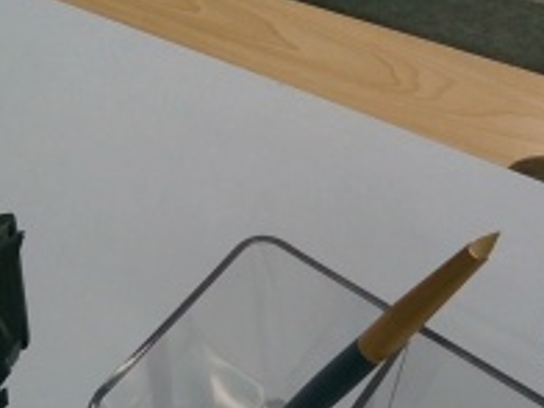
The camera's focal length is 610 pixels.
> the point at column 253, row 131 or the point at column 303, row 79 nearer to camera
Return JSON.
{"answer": "point at column 253, row 131"}
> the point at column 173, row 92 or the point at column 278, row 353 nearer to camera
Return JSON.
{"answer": "point at column 278, row 353"}
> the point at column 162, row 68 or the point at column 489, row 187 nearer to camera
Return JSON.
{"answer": "point at column 489, row 187"}
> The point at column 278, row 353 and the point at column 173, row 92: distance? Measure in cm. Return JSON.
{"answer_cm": 19.8}
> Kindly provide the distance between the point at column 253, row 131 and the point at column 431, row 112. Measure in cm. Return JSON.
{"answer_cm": 10.5}
